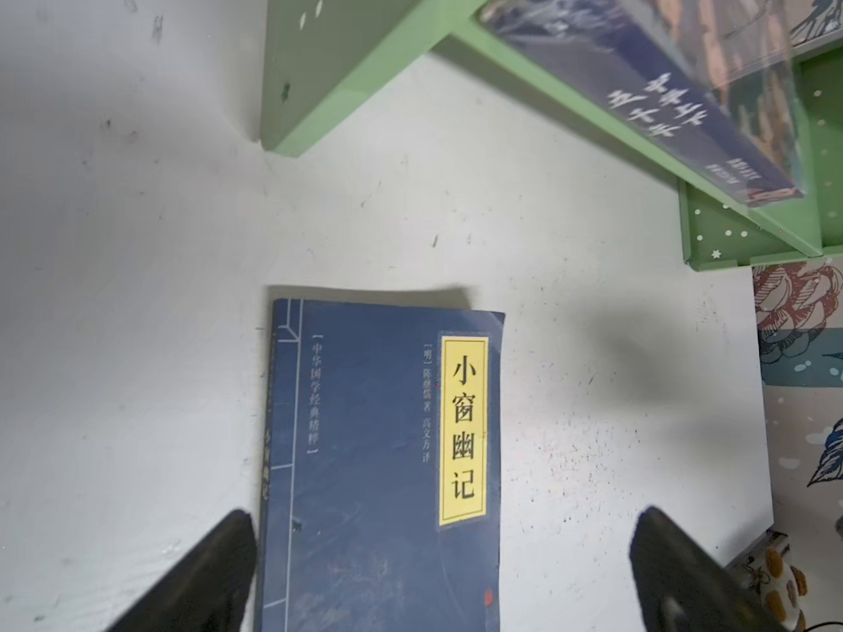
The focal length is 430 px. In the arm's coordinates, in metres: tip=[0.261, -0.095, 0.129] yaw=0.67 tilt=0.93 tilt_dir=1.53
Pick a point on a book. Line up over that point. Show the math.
Book: at (377, 591)
Going straight down, the gripper lands at: (248, 454)
Gap right in the image: about 0.060 m
Gap up in the image: about -0.063 m
Image right, in the arm's axes = (cos(yaw), sin(yaw)) = (cos(0.67), sin(0.67)) = (0.784, 0.621)
Image up, in the arm's axes = (-sin(yaw), cos(yaw)) = (-0.621, 0.784)
Move = gap right * image right + gap up * image up = 0.060 * (0.784, 0.621) + (-0.063) * (-0.621, 0.784) = (0.086, -0.012) m
Goal = tip + move = (0.261, -0.095) + (0.086, -0.012) = (0.347, -0.107) m
Length of the move = sqrt(0.086^2 + (-0.012)^2) = 0.087 m
Already lined up (within 0.02 m)? 0.087 >= 0.02, so no
